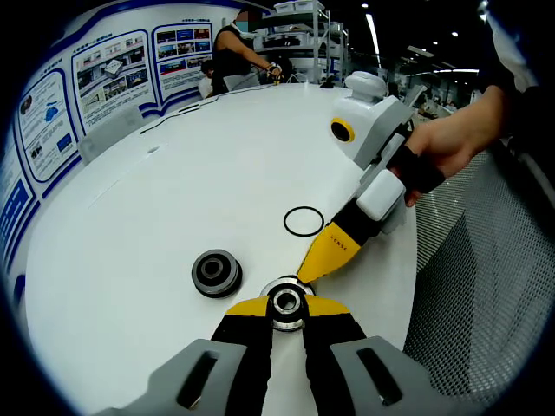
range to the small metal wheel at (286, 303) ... 0.13 m
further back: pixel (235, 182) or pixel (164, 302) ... pixel (235, 182)
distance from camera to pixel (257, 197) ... 0.23 m
